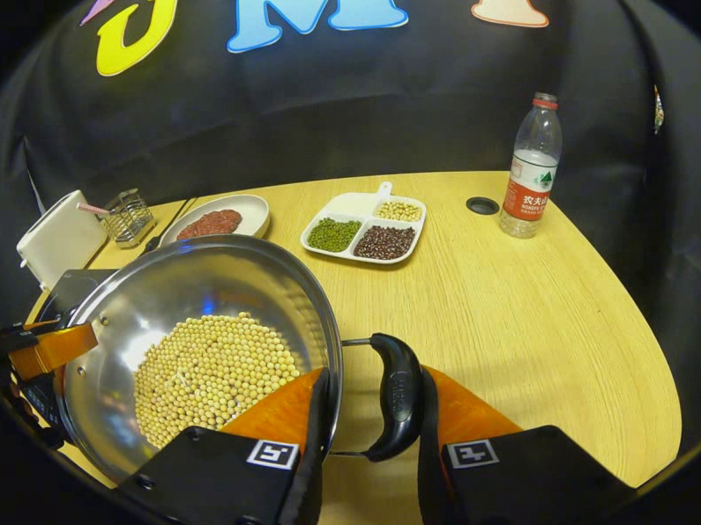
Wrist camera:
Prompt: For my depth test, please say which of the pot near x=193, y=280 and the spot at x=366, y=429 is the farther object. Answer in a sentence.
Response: Between the pot near x=193, y=280 and the spot at x=366, y=429, the more distant from the lens is the pot near x=193, y=280.

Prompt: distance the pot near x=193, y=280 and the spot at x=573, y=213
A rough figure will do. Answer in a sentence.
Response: The pot near x=193, y=280 and the spot at x=573, y=213 sit about 79 centimetres from each other.

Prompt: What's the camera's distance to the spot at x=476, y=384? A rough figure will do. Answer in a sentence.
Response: From where the picture was taken, the spot at x=476, y=384 is about 21 centimetres away.

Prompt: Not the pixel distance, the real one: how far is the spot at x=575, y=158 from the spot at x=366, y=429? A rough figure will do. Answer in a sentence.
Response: The distance from the spot at x=575, y=158 to the spot at x=366, y=429 is 70 centimetres.

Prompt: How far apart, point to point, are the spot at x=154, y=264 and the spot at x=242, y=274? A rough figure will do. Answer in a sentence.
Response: The spot at x=154, y=264 and the spot at x=242, y=274 sit about 10 centimetres from each other.

